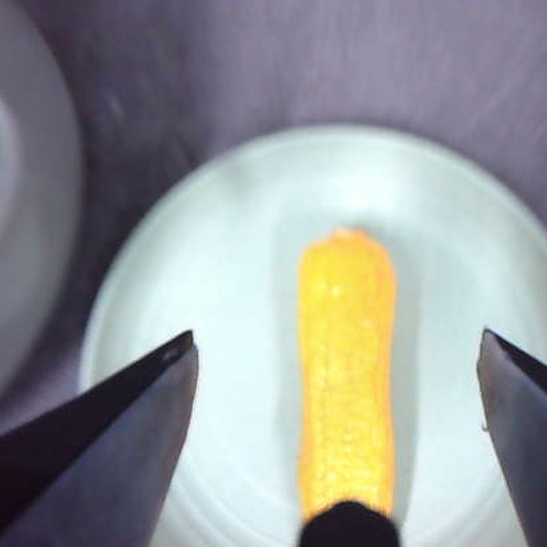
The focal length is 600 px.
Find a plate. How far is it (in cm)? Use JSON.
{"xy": [504, 245], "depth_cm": 25.4}
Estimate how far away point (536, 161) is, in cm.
27.8
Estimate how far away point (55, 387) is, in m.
0.266
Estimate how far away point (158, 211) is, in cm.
25.4
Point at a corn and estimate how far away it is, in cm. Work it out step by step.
Position in the image: (347, 365)
Edges: (300, 375), (389, 375)
Apparent size = 389 - 300 = 89 px
True size ≈ 3.4 cm
Distance from the camera = focal length · true size / apparent size = 600 · 3.4 / 89 = 22.9 cm
